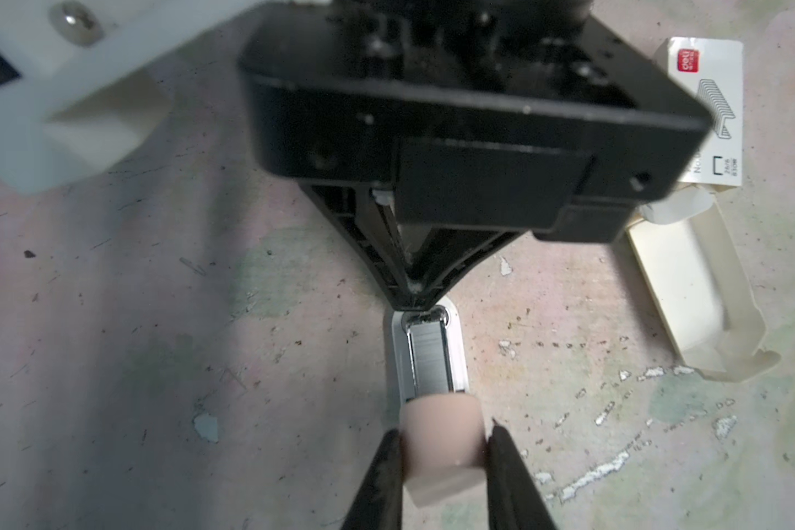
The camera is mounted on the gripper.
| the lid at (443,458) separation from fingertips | 8 mm |
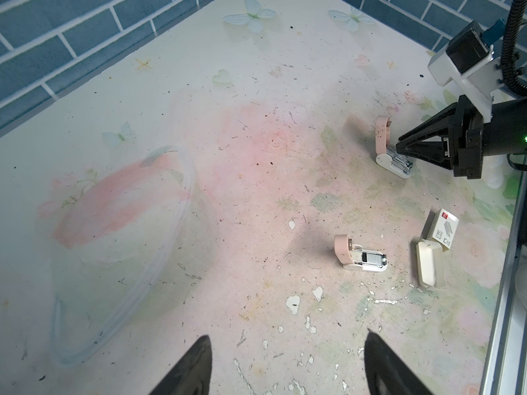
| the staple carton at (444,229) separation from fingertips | 340 mm |
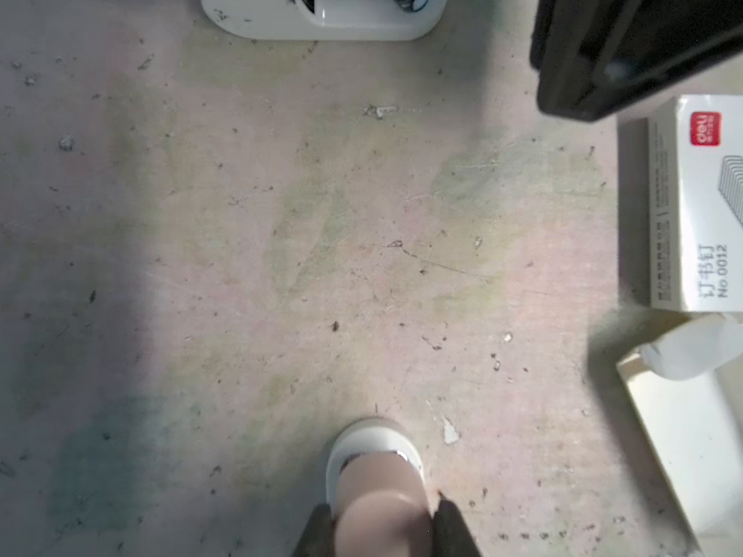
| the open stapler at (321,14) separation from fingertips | 116 mm |
